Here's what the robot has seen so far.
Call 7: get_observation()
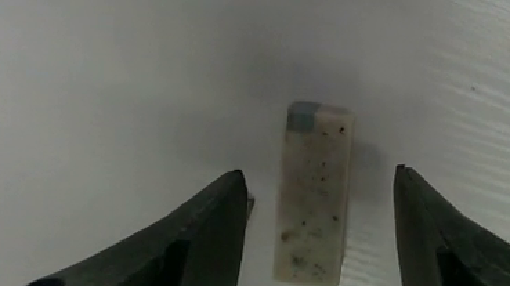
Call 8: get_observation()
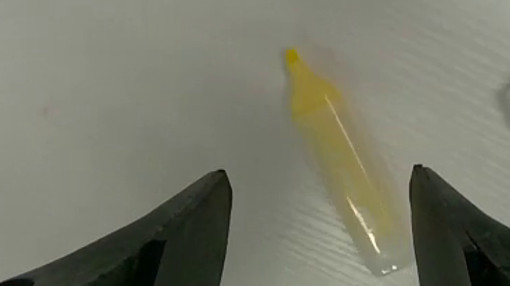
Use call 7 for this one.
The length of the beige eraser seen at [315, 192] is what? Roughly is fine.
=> ~5cm
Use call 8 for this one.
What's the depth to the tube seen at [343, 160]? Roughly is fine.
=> ~23cm
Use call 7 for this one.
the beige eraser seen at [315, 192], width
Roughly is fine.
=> ~2cm
